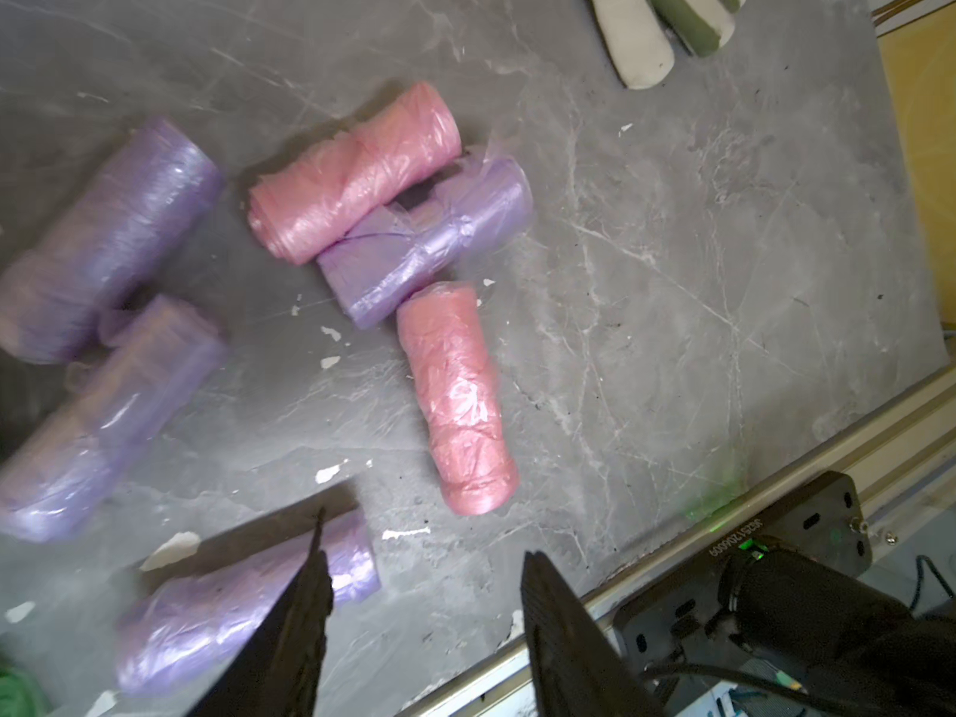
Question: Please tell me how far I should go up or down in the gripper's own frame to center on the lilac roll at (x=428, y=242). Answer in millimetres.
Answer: Up by 45 millimetres.

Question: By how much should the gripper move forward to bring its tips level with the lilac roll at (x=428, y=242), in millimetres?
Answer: Roughly 122 millimetres.

